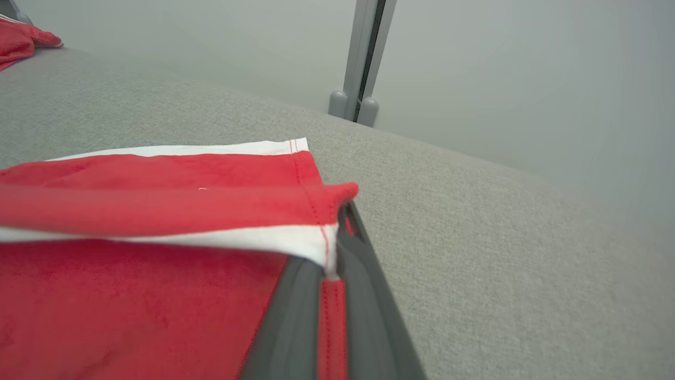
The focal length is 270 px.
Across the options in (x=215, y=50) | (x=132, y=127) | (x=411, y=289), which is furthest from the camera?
(x=215, y=50)

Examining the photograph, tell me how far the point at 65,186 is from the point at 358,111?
1.720ft

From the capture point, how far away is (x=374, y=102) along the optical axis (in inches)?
22.52

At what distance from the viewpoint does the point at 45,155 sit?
0.215m

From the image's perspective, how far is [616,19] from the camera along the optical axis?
0.357 m

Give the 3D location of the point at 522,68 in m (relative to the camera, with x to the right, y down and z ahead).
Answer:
(0.314, -0.206, 0.443)

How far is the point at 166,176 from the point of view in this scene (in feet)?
0.676

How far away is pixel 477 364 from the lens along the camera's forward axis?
159 mm

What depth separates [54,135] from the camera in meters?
0.233

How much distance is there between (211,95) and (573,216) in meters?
0.416

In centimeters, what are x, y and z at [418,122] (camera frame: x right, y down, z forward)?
(17.5, -14.6, 57.8)

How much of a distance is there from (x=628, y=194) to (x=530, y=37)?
1.336 feet

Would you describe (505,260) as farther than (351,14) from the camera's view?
No

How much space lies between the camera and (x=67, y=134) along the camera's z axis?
0.235 m

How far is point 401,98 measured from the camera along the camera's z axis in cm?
55.2

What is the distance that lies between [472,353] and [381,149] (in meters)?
0.197

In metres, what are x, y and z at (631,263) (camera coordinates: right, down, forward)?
(0.264, 0.067, 0.230)

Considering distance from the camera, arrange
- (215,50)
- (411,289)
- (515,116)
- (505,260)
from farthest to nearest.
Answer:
(215,50)
(515,116)
(505,260)
(411,289)

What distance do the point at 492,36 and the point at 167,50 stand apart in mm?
703

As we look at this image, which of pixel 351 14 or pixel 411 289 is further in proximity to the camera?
pixel 351 14

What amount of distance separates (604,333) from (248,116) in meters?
0.361

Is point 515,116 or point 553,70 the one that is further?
point 515,116

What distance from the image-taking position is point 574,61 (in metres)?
0.412
